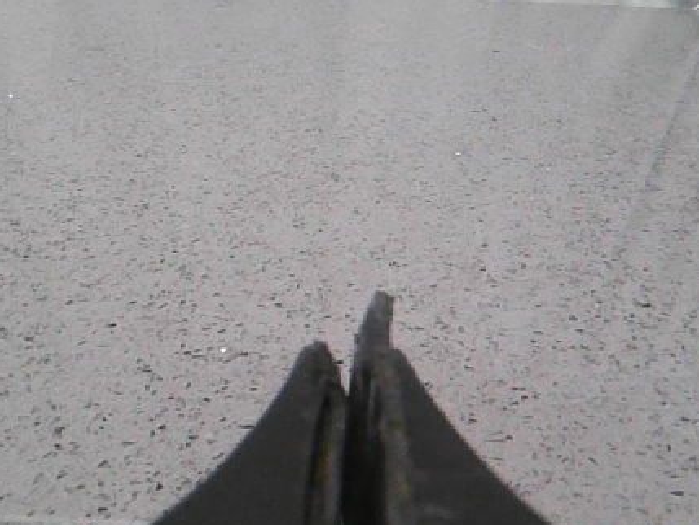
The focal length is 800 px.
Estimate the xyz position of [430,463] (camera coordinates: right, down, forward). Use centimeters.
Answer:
(0.8, 2.0, 8.1)

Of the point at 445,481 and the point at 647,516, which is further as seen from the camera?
the point at 647,516

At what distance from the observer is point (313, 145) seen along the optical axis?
0.406 meters

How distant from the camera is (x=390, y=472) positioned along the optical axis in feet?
0.264

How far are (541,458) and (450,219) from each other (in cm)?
14.2

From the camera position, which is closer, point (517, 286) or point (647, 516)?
point (647, 516)

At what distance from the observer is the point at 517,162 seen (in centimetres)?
39.6

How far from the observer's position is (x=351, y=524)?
0.096 meters

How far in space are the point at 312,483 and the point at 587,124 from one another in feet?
1.348

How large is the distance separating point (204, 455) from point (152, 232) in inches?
5.08

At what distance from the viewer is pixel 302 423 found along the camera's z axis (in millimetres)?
90

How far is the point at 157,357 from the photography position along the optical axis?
24.9cm

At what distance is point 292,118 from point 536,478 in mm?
279

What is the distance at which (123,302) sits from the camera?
275 mm

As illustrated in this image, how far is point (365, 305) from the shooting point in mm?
278

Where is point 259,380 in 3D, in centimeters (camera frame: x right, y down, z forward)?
(-2.7, 3.5, 24.0)

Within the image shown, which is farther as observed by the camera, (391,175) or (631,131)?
(631,131)

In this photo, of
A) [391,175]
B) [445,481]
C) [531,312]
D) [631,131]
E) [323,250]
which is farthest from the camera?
[631,131]

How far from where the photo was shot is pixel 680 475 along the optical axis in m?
0.213

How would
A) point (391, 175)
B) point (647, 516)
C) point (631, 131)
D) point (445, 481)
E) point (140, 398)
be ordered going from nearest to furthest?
point (445, 481)
point (647, 516)
point (140, 398)
point (391, 175)
point (631, 131)

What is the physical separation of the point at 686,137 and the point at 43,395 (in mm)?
356

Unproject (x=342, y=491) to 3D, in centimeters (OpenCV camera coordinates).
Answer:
(-0.1, 2.8, 9.8)

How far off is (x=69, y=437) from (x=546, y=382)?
0.452 feet
